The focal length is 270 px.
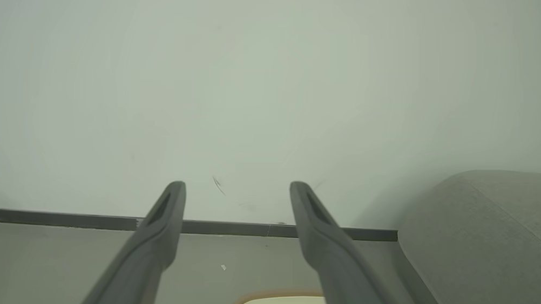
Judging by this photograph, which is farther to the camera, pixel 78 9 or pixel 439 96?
pixel 439 96

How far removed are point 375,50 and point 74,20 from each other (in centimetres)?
55.7

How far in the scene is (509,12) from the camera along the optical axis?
0.517m

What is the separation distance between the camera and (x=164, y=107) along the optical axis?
1.730 feet

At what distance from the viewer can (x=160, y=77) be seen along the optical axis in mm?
496

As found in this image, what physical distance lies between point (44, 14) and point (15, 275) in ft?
1.765

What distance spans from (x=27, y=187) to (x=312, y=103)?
2.346ft

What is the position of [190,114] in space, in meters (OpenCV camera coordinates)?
(-0.167, -0.079, 0.544)

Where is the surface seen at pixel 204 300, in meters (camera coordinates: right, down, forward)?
(-0.139, 0.320, 0.551)

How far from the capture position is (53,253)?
1.817 feet

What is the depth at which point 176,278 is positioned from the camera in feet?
1.893

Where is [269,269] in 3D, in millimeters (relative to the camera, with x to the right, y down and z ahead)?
(-2, 290, 654)

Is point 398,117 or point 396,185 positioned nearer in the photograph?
point 398,117

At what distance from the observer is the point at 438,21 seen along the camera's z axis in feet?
1.678

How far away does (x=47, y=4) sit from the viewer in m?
0.401

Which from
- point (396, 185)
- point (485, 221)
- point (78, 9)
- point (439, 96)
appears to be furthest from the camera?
point (396, 185)

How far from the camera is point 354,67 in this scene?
1.767ft

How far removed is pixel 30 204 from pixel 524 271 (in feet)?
3.370

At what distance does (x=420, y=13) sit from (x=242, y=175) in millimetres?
485

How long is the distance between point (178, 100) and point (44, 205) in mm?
476

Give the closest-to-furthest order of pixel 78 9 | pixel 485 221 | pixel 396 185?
pixel 78 9
pixel 485 221
pixel 396 185

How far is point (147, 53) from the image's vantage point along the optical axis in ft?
1.540
